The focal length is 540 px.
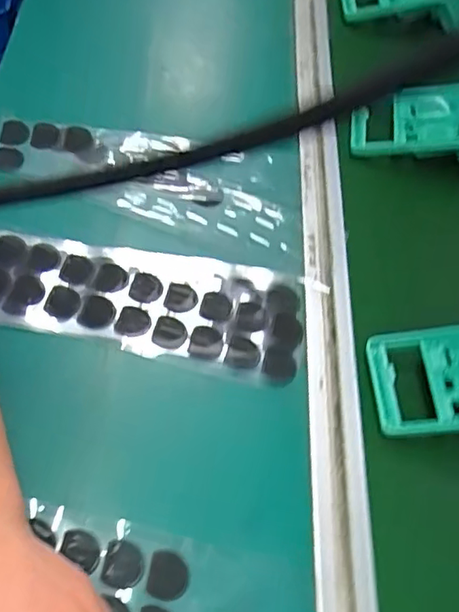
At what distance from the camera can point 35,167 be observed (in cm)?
50.5

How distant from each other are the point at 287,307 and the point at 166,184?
16.3cm

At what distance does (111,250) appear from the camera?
1.479 ft

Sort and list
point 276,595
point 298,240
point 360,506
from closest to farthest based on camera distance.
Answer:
point 276,595 → point 360,506 → point 298,240

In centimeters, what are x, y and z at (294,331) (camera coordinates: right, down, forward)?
(4.8, 2.2, 43.7)

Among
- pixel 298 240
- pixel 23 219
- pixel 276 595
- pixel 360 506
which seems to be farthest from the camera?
pixel 298 240

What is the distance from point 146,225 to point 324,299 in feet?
0.527

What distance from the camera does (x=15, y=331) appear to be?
0.391m

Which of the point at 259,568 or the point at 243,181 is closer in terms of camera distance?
the point at 259,568

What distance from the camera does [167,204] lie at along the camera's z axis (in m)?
0.500

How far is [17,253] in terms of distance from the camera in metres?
0.433

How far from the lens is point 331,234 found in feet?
1.691

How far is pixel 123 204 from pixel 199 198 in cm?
6.8

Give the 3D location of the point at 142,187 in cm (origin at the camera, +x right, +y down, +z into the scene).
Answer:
(-8.0, -10.1, 50.2)

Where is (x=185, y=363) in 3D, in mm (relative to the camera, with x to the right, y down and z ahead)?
(-34, 44, 404)

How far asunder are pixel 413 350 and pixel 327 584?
7.76 inches

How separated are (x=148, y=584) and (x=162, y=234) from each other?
0.286 meters

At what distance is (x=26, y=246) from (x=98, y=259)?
0.060m

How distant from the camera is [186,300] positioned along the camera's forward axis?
1.440 feet

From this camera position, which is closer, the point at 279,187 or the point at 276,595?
the point at 276,595

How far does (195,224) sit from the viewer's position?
495 mm

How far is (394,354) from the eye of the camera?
45.1cm

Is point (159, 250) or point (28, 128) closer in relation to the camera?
point (159, 250)
